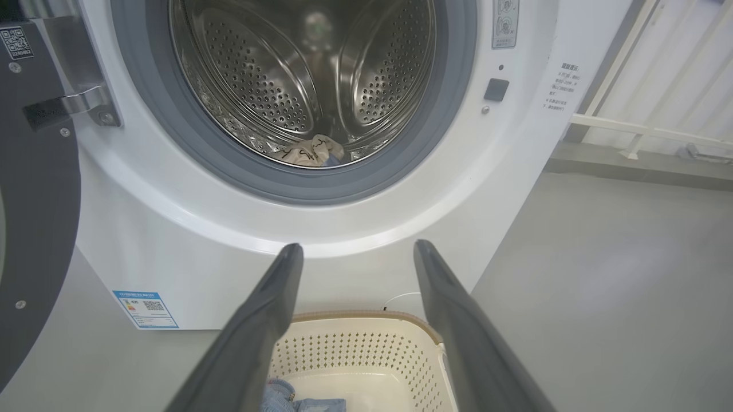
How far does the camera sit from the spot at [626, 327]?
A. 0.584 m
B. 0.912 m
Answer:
A. 0.584 m
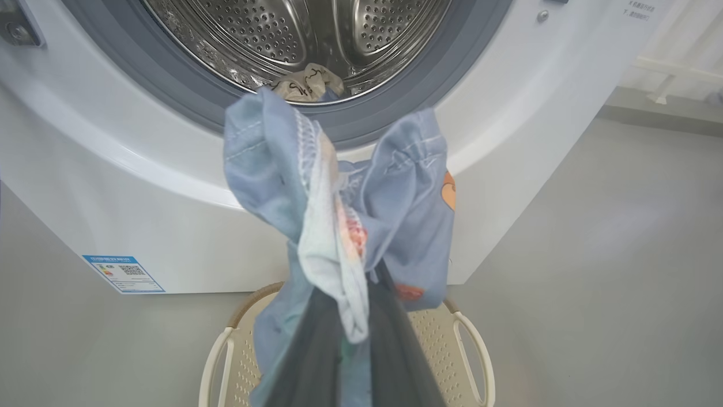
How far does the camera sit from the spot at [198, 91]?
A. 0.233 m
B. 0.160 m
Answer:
A. 0.233 m
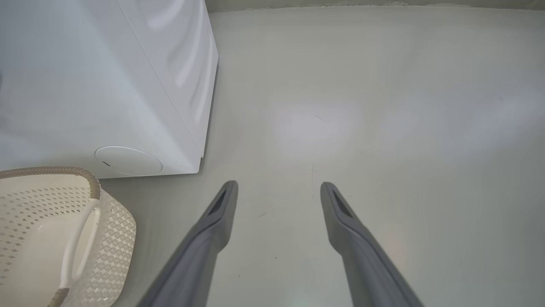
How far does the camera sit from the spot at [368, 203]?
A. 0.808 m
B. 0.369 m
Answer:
B. 0.369 m
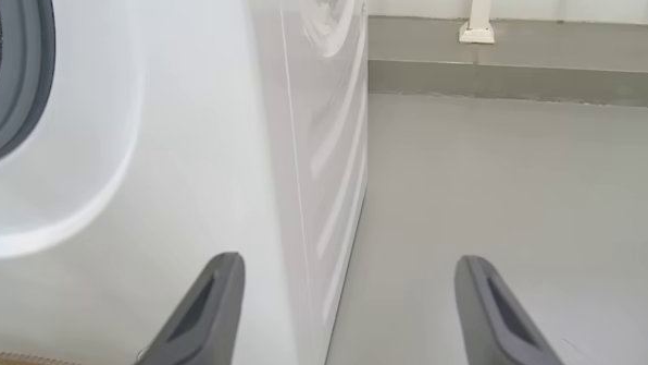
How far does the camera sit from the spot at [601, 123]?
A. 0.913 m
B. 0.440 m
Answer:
A. 0.913 m
